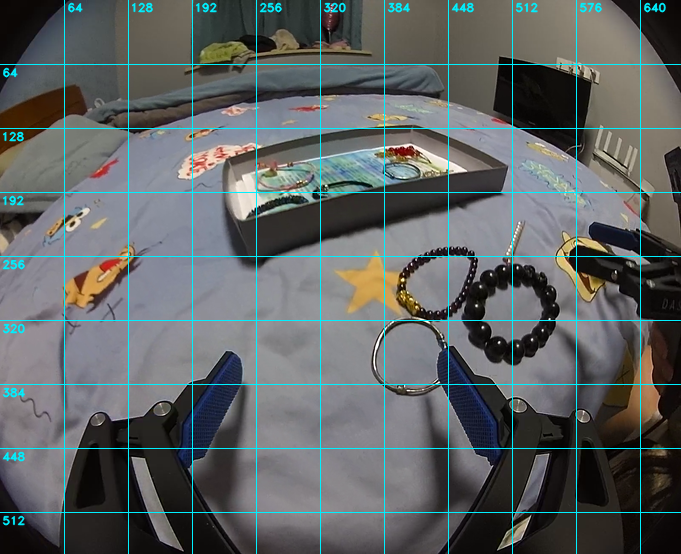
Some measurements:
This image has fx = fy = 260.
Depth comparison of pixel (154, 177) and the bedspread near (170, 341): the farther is pixel (154, 177).
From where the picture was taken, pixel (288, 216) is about 7 inches away.
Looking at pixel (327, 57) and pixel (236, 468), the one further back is pixel (327, 57).
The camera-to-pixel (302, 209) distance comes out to 7 inches.
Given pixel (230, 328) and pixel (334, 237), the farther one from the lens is pixel (334, 237).
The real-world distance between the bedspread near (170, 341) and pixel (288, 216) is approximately 4 inches.
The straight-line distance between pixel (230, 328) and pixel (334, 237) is 4 inches.
